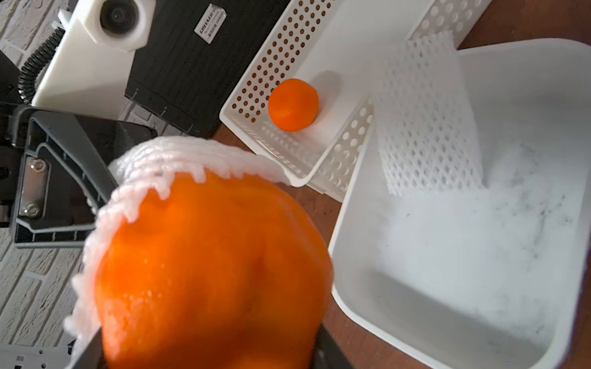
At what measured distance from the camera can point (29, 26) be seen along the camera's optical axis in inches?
20.16

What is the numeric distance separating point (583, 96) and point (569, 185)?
0.208 feet

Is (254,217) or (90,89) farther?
(90,89)

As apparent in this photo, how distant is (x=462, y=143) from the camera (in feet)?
1.12

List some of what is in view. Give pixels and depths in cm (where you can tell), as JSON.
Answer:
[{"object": "orange", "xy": [211, 291], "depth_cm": 7.3}, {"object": "loose foam net", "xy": [425, 118]}]

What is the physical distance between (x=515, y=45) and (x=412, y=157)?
113 millimetres

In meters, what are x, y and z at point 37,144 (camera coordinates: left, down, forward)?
(0.126, -0.017, 0.140)

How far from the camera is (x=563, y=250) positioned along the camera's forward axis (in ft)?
0.99

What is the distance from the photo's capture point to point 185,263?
0.235 feet

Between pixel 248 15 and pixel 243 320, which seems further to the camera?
pixel 248 15

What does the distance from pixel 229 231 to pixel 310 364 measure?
0.121 ft

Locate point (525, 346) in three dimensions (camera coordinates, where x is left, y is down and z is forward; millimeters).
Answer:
(-153, 102, 295)

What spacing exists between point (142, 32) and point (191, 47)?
1.604ft

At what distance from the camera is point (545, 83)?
12.64 inches

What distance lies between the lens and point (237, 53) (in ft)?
2.16

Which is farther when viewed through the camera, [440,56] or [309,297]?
[440,56]

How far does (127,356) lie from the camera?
67 millimetres

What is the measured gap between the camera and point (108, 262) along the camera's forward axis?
0.07 meters
